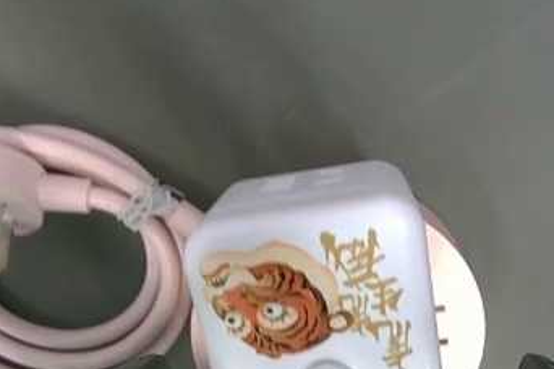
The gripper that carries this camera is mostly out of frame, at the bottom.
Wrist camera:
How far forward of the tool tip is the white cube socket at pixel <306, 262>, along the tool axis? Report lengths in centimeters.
1.6
